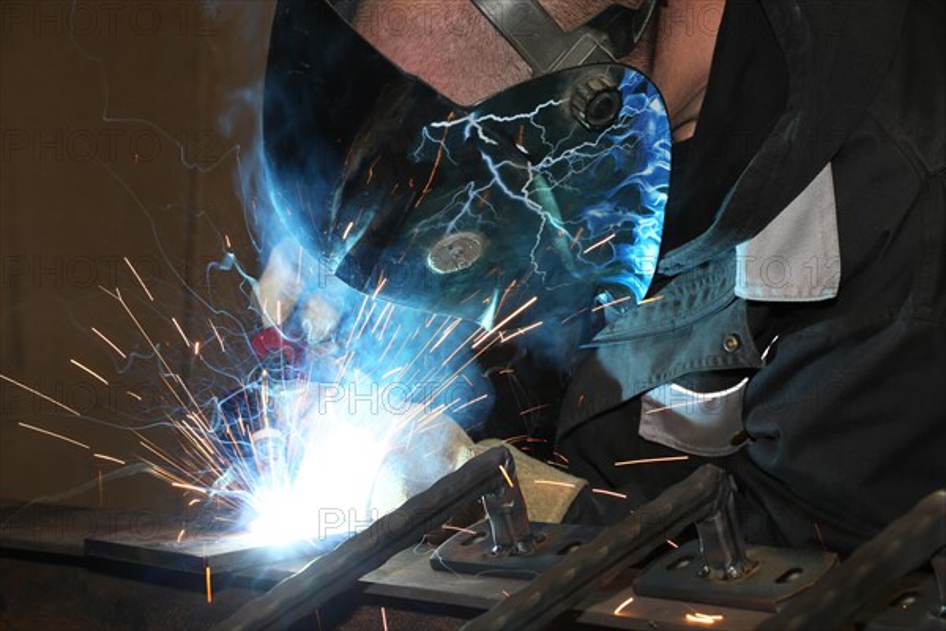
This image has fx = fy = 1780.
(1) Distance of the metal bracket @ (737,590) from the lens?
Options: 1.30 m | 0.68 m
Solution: 1.30 m
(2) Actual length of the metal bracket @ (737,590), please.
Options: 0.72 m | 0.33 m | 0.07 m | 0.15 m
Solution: 0.15 m
